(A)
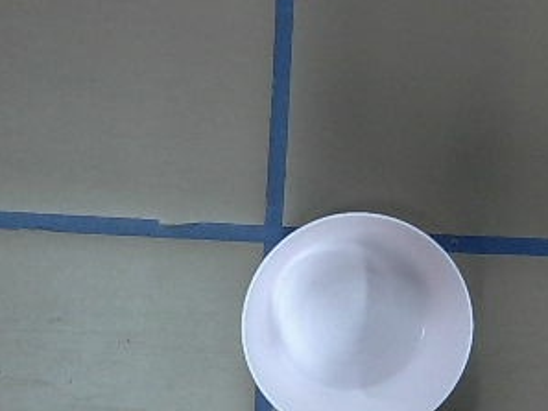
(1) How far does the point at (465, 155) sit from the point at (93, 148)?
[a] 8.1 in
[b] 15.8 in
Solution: a
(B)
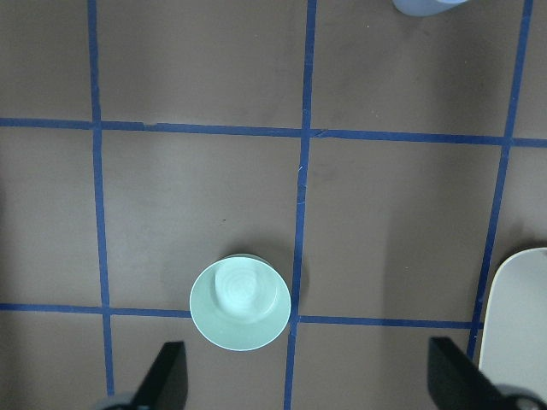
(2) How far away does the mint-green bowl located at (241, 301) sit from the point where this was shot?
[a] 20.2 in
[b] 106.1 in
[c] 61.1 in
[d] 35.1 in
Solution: a
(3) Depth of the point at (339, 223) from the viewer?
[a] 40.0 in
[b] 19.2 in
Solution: b
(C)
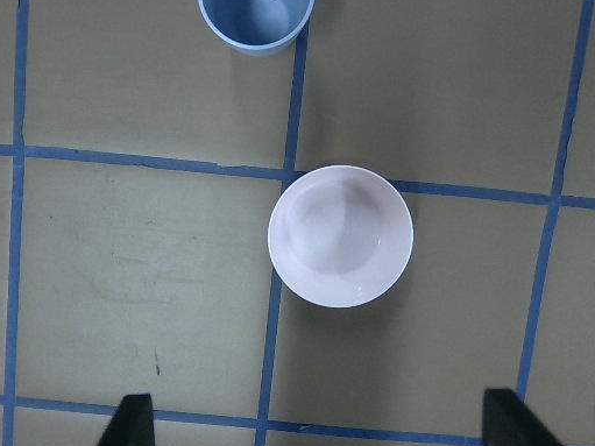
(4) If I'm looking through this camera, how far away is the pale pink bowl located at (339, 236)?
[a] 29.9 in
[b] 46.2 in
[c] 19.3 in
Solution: c
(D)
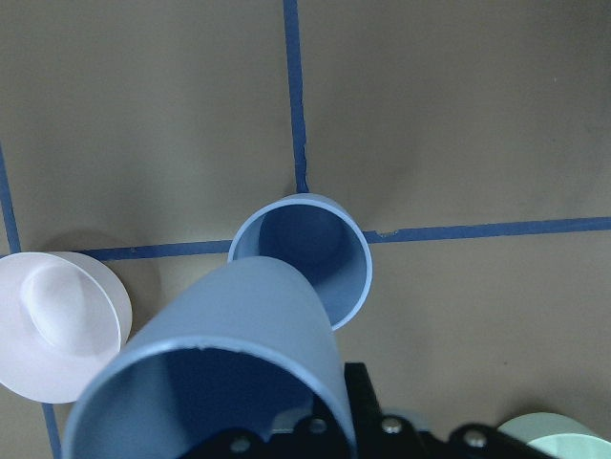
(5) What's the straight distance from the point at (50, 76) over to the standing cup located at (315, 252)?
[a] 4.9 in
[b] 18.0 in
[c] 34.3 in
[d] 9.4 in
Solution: d
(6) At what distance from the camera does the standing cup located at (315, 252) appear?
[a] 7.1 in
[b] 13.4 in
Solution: b
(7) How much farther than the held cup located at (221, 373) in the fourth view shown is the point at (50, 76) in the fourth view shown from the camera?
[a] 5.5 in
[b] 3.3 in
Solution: a
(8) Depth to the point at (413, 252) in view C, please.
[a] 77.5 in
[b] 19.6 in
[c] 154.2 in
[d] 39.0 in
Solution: b
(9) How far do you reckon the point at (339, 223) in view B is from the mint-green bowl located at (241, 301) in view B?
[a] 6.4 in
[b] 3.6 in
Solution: a
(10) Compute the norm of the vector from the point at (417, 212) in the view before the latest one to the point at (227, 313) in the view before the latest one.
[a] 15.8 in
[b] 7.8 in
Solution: b
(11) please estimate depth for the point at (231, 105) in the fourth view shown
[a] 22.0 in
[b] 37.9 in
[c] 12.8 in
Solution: c
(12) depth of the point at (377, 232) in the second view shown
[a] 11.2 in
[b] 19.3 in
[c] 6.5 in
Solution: b
